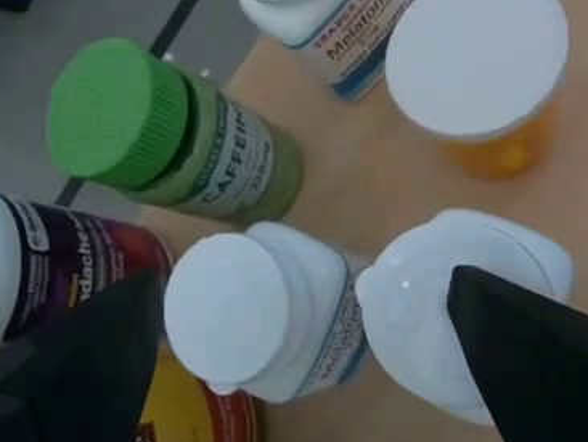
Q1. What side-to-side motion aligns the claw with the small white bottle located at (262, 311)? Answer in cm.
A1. 1.0 cm to the left

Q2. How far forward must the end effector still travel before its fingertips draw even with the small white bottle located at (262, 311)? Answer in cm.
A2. 1.3 cm

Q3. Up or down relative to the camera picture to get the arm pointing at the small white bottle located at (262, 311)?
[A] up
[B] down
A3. B

